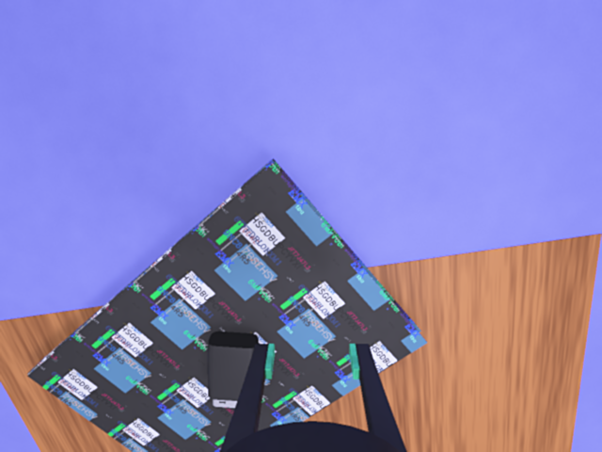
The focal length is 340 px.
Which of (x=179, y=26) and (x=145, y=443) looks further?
(x=145, y=443)

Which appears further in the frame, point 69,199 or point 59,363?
point 59,363

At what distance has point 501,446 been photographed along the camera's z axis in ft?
0.789

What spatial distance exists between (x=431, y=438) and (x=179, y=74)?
0.280 metres

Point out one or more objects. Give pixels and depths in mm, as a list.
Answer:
- book (231,288): 185 mm
- plug (228,365): 186 mm

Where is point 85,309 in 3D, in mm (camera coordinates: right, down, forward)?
(-131, 51, 204)

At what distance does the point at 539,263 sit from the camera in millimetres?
193

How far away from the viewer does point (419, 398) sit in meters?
0.226

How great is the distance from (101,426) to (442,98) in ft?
0.928

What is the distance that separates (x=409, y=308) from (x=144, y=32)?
7.96 inches

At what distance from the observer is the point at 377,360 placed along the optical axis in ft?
0.659

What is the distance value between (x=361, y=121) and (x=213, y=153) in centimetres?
7.7

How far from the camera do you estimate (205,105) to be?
0.166 meters

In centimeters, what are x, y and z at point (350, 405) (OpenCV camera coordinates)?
(3.4, 12.2, 22.8)

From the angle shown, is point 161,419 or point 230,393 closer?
point 230,393

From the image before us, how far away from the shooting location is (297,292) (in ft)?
0.610

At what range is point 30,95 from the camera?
164 millimetres

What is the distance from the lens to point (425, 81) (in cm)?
16.2
